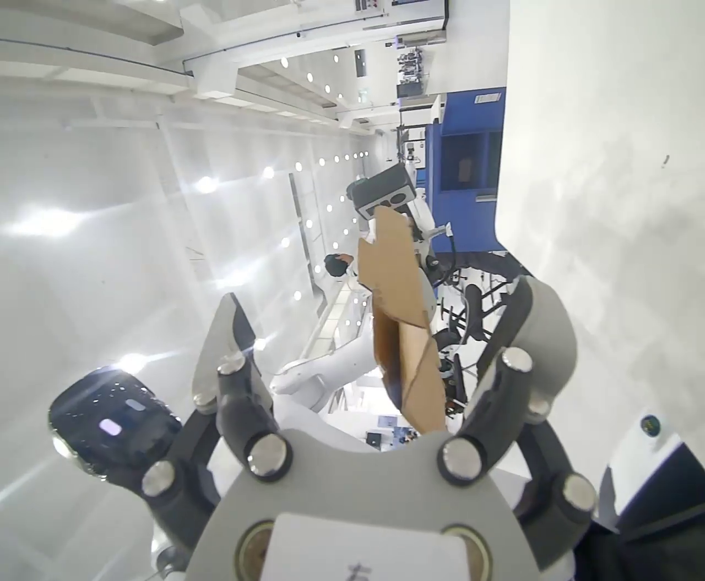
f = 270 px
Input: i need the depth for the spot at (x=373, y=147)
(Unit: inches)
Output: 291.5 inches.
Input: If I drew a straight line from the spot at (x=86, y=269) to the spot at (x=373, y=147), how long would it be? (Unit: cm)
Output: 685.0 centimetres.
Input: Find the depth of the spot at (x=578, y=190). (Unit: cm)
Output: 35.5 centimetres.
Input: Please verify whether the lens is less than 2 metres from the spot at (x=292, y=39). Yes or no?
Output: No.
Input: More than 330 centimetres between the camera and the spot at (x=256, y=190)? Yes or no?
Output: Yes.
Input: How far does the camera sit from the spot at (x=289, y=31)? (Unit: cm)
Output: 411.6 centimetres.
